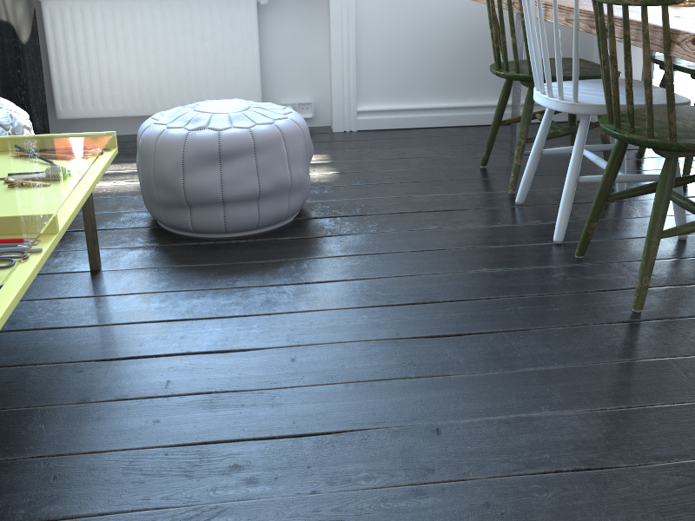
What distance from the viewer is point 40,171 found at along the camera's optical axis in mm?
8897

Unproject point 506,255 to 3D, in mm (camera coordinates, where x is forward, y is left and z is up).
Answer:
(2332, -482, 16)

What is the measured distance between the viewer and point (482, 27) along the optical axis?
3698mm

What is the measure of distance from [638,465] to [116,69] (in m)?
3.01

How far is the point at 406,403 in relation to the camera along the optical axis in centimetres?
163

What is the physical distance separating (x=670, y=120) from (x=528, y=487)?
97 centimetres

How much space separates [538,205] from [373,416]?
141cm

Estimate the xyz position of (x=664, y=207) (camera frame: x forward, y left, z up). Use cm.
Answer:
(191, -79, 13)

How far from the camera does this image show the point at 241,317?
2001mm

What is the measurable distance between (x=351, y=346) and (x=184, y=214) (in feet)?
2.94

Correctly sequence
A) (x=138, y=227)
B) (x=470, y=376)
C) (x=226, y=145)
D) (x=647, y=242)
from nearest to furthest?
1. (x=470, y=376)
2. (x=647, y=242)
3. (x=226, y=145)
4. (x=138, y=227)

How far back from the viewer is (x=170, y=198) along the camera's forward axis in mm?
2445

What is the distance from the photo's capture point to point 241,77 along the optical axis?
369 cm

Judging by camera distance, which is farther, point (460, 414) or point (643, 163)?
point (643, 163)

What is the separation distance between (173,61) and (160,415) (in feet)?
7.96

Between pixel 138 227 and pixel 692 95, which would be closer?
pixel 138 227

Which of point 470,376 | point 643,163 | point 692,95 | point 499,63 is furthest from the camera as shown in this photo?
point 692,95

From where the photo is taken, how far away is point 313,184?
119 inches

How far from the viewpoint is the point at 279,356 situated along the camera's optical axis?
5.96 feet

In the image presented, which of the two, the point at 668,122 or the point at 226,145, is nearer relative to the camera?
the point at 668,122

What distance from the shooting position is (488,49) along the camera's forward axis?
3746 mm

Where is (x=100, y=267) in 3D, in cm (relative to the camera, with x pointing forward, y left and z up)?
(229, 73, -2)

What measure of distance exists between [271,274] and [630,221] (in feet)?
4.05
